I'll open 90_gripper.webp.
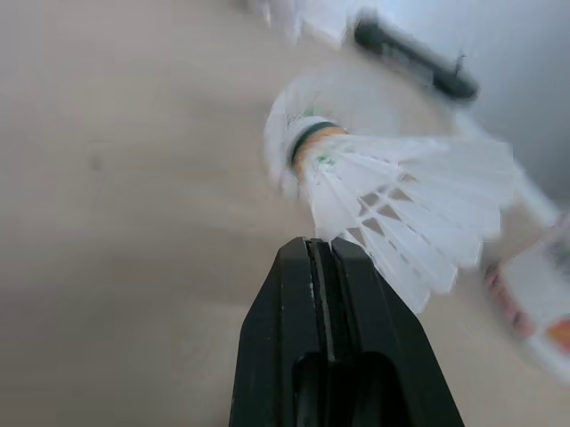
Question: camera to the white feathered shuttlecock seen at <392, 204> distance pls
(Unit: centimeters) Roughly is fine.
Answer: In this image, the depth of the white feathered shuttlecock seen at <392, 204> is roughly 12 cm.

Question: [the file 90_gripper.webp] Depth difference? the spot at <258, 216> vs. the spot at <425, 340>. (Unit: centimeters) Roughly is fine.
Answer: Relative to the camera, the spot at <258, 216> is deeper than the spot at <425, 340> by 8 cm.

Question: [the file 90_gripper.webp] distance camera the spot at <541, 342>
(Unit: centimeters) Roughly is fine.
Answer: In camera coordinates, the spot at <541, 342> has a depth of 16 cm.

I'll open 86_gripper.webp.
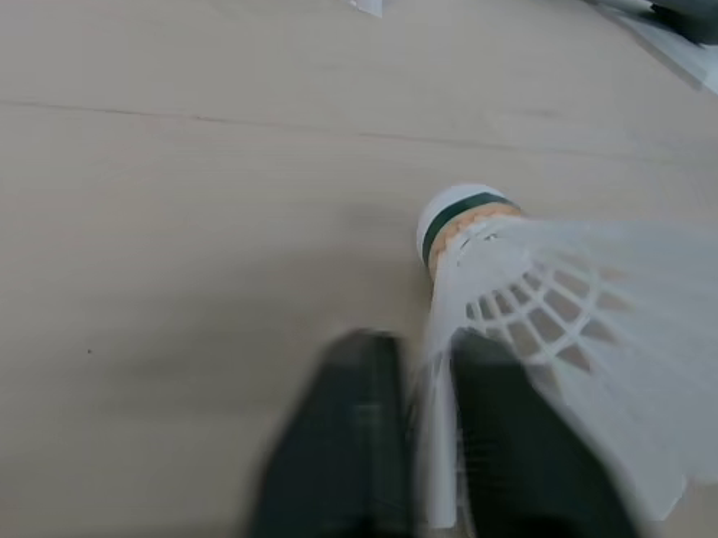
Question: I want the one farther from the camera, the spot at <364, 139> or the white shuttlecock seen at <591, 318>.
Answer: Of the spot at <364, 139> and the white shuttlecock seen at <591, 318>, the more remote from the camera is the spot at <364, 139>.

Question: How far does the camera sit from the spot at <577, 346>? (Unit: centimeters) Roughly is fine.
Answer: The estimated depth of the spot at <577, 346> from the camera is 13 cm.

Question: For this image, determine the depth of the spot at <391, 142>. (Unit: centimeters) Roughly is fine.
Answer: The image puts the spot at <391, 142> at a depth of 18 cm.

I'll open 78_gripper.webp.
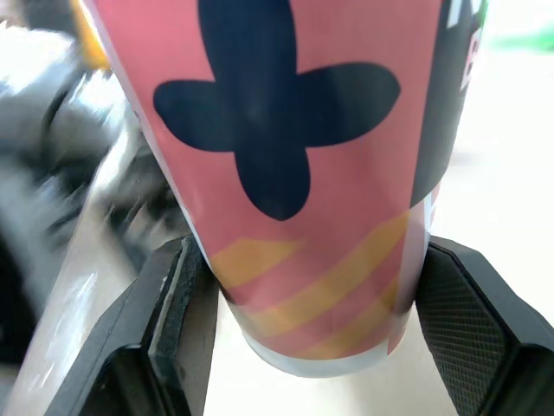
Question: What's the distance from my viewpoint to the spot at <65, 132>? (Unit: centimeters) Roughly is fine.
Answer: Along the camera's viewing axis, the spot at <65, 132> is 23 cm out.

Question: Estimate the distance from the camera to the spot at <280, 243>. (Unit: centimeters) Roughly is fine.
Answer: The range from the camera to the spot at <280, 243> is 6 cm.

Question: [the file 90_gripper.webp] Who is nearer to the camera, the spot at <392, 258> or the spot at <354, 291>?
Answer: Of the two, the spot at <392, 258> and the spot at <354, 291>, the one nearest the camera is the spot at <354, 291>.

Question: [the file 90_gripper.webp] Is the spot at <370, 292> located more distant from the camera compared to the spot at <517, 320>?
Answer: No

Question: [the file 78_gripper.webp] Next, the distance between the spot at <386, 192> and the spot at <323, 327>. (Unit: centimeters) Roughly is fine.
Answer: The segment joining the spot at <386, 192> and the spot at <323, 327> has a length of 3 cm.

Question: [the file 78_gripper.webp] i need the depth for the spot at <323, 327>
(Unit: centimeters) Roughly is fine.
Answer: By my estimate, the spot at <323, 327> is 7 cm from the camera.

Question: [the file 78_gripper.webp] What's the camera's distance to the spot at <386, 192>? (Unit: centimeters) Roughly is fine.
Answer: The distance between the camera and the spot at <386, 192> comes out to 6 cm.

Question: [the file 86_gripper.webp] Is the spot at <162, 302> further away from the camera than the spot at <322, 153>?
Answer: No

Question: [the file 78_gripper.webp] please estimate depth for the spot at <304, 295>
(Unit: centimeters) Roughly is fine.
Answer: The spot at <304, 295> sits 7 cm from the camera.

